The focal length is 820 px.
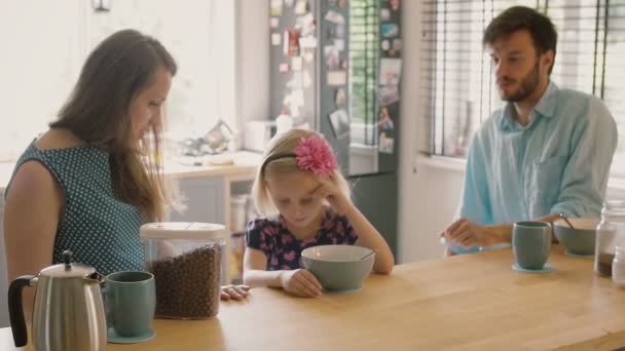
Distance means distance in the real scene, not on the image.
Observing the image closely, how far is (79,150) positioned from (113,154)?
0.33 ft

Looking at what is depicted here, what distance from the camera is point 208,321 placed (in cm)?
162

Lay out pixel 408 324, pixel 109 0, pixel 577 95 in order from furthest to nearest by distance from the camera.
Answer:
pixel 109 0 → pixel 577 95 → pixel 408 324

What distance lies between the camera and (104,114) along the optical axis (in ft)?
6.59

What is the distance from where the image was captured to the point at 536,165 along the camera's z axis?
265 centimetres

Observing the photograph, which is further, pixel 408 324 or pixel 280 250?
pixel 280 250

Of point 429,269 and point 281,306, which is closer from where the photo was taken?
point 281,306

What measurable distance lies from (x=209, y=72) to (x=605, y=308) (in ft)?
10.5

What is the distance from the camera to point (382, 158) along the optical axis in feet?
14.5

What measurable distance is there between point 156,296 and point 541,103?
1.56m

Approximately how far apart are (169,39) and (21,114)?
0.90m

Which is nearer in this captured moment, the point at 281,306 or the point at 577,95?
the point at 281,306

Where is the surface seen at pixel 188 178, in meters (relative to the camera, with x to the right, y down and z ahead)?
(-0.56, 0.01, 3.71)

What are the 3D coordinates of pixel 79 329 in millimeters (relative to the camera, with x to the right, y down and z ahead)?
(-377, 251, 1328)

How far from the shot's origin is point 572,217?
2.43m

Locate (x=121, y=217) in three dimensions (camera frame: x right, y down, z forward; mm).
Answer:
(-476, 104, 2049)

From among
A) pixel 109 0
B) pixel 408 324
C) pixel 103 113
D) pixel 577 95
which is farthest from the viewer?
pixel 109 0

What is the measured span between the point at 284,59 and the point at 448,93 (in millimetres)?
909

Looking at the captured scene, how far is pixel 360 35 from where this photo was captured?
4.34 metres

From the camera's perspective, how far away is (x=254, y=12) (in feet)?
14.8

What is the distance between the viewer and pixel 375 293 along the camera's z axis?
6.06ft

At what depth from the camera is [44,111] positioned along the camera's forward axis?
4.10 metres

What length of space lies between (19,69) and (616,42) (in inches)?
108
